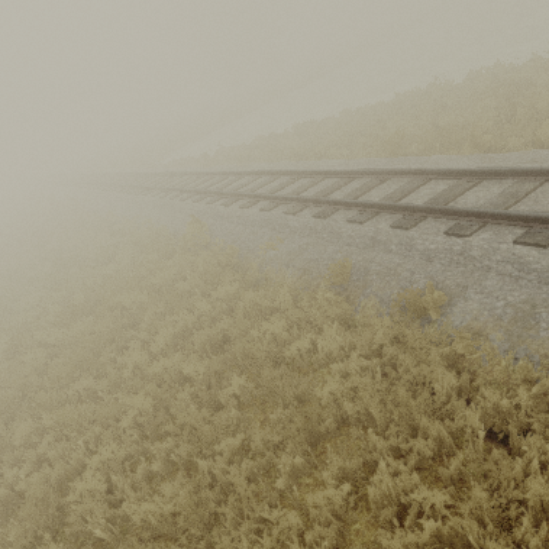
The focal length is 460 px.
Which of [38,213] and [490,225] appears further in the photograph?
[38,213]

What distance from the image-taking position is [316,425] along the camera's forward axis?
5.25 meters

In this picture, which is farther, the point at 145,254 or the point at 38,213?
the point at 38,213

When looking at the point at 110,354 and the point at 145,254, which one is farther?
the point at 145,254

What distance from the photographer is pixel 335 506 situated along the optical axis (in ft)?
14.0

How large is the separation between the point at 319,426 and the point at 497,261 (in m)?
3.41

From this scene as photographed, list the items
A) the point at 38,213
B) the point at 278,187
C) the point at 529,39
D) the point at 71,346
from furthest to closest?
1. the point at 38,213
2. the point at 529,39
3. the point at 278,187
4. the point at 71,346

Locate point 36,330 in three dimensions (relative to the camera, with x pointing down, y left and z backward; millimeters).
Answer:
(1478, 5965, -11712)

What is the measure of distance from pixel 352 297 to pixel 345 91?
3312 cm

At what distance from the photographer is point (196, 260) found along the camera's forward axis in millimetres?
11751

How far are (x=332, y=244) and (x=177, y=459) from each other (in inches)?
206

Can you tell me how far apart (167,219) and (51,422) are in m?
10.4

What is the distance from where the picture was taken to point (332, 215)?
1036cm

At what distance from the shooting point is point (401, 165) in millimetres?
11834

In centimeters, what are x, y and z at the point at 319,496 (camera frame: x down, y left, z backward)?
(213, -43, -418)

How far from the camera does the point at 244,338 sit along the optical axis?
7.38 metres

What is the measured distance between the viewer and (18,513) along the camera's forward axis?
19.7 ft

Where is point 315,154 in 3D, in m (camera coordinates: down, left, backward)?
(-3.99, -1.41, -16.59)

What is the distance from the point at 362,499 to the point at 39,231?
23.7 m

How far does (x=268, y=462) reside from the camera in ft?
17.6

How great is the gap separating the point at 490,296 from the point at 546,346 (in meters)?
1.15

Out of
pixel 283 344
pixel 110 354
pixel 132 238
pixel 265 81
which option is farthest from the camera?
pixel 265 81

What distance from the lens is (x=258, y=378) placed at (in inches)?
261
